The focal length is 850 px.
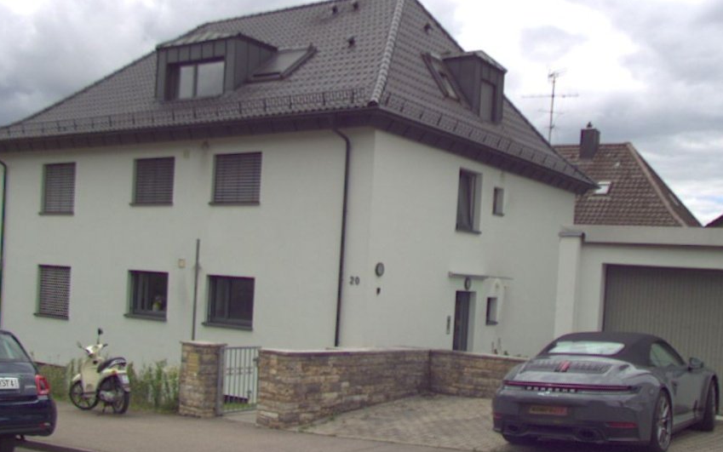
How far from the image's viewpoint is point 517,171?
2229 centimetres

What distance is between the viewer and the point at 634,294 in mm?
13264

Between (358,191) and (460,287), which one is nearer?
(358,191)

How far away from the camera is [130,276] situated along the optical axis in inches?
853

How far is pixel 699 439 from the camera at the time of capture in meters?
10.7

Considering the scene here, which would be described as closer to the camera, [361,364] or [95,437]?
[95,437]

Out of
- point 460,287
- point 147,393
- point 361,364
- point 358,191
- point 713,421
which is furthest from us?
point 460,287

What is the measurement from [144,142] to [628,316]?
1271 centimetres

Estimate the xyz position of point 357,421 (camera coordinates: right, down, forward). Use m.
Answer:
(-0.06, 2.82, 12.42)

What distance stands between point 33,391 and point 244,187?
10685mm

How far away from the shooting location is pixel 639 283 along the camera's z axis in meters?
13.3

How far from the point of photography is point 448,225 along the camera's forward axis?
19.8 metres

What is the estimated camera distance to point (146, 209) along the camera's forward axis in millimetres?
21325

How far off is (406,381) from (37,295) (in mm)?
14056

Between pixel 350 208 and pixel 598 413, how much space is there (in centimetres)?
957

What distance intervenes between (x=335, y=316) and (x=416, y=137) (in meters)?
4.09

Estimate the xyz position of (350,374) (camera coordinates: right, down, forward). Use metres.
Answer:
(-0.17, 2.22, 12.93)

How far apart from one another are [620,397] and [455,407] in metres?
5.04

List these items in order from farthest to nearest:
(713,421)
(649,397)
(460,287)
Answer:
(460,287)
(713,421)
(649,397)

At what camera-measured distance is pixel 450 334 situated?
1990 centimetres

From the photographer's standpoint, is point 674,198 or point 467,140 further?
point 674,198

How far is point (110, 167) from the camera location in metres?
22.3

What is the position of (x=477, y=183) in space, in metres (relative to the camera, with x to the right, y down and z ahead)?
(2.86, -1.02, 21.19)
